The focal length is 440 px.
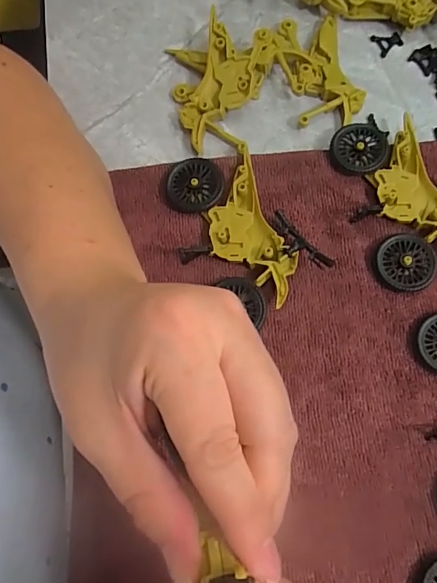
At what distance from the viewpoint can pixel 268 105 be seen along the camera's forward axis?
31.9cm

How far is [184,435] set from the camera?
0.131 metres

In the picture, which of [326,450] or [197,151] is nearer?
[326,450]

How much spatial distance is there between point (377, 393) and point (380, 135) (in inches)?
6.76

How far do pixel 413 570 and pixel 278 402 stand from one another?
6.60 inches

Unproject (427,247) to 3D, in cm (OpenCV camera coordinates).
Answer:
(13.1, -2.7, 26.9)

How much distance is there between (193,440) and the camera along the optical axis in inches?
5.15

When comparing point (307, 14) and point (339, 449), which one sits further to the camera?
point (307, 14)

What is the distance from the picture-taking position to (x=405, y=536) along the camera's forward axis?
236 millimetres

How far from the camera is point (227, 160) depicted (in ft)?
0.982

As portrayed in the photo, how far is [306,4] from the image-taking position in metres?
0.330

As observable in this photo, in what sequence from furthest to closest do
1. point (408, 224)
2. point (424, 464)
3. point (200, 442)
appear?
point (408, 224) > point (424, 464) > point (200, 442)

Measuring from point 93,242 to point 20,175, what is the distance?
0.056m

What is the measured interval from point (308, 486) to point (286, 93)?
26.5 cm

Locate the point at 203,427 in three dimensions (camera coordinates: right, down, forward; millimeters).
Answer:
(-4, 39, 130)

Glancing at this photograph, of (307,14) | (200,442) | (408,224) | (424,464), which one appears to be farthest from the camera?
(307,14)

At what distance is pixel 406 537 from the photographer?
0.775 ft

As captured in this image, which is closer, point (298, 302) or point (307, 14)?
point (298, 302)

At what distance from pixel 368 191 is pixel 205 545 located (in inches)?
9.21

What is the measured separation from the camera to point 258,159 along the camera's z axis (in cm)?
30.0

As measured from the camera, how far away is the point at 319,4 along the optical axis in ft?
1.076

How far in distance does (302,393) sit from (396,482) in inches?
2.75

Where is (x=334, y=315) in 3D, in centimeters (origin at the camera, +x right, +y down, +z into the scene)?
(7.2, 1.5, 27.2)
